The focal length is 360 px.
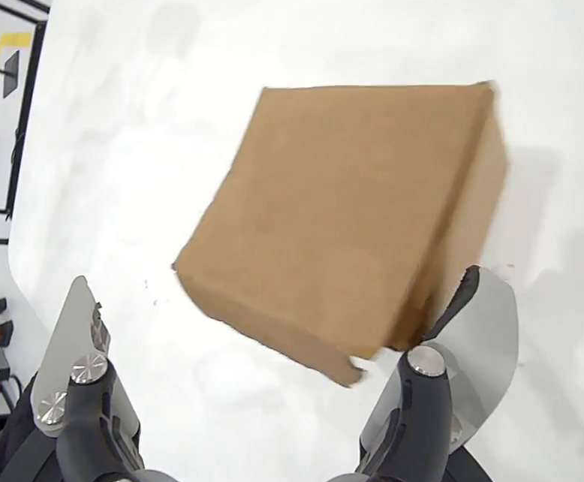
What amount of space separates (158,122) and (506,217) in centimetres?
27.9

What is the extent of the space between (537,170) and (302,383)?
0.549 feet

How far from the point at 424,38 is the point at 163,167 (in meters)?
0.221

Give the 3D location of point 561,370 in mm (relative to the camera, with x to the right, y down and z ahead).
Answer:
(111, 54, 147)

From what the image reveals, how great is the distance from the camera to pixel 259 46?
251 millimetres

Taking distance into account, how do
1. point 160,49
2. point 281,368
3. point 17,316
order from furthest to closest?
point 17,316 > point 160,49 > point 281,368

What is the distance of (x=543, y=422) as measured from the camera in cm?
14.9

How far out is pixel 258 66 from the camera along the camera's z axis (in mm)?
250

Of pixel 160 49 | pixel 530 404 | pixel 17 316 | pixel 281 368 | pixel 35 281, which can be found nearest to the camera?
pixel 530 404

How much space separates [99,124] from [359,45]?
0.296 m

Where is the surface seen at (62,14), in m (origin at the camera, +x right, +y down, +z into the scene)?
(-0.292, -0.287, 0.439)

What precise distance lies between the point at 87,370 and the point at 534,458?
180 millimetres

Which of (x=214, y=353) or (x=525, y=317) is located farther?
(x=214, y=353)

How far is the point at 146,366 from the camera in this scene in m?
0.312

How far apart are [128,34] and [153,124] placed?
0.358 feet

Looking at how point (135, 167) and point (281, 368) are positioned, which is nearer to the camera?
point (281, 368)

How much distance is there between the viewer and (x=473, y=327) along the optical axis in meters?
0.086

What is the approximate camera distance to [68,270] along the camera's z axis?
405 mm

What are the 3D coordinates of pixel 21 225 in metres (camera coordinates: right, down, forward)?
(-0.396, -0.023, 0.496)

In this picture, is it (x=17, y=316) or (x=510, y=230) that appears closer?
(x=510, y=230)

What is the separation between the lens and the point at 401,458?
0.063 metres

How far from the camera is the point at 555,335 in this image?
14.9 centimetres

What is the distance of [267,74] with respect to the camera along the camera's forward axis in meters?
0.246
